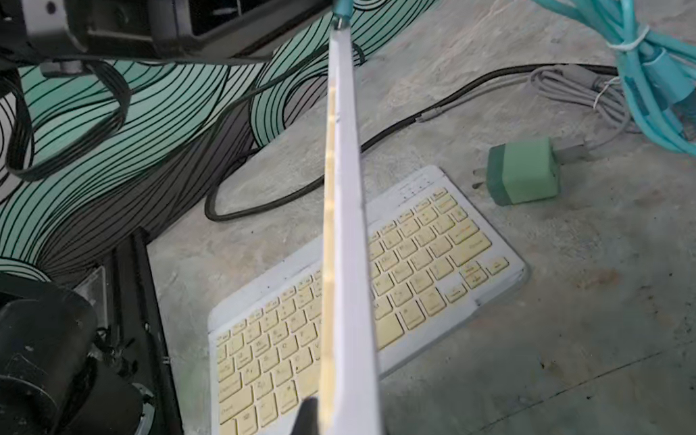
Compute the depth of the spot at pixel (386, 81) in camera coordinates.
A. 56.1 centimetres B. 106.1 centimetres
A.
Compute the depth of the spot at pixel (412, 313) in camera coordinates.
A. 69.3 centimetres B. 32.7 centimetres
B.
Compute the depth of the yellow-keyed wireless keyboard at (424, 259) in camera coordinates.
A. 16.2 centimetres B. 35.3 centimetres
B.
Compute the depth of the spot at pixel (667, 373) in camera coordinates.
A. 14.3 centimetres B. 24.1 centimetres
B.
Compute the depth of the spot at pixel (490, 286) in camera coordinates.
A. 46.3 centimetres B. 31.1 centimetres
B.
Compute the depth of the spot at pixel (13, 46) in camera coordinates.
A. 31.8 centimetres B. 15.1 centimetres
B.
